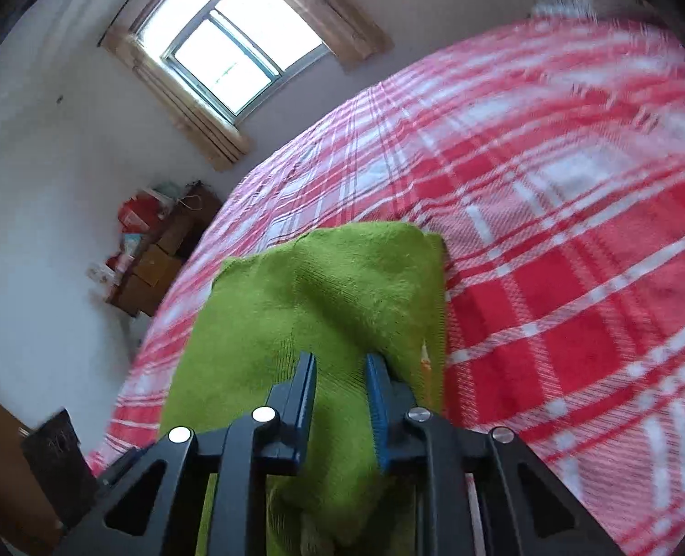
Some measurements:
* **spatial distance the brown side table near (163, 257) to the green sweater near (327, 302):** 75.7 inches
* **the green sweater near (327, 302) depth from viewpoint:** 5.8 inches
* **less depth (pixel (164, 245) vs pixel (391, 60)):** Pixel (391, 60)
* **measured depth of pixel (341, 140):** 21.1 inches
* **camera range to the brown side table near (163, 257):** 64.3 inches
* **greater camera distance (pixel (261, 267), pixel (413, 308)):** Pixel (261, 267)
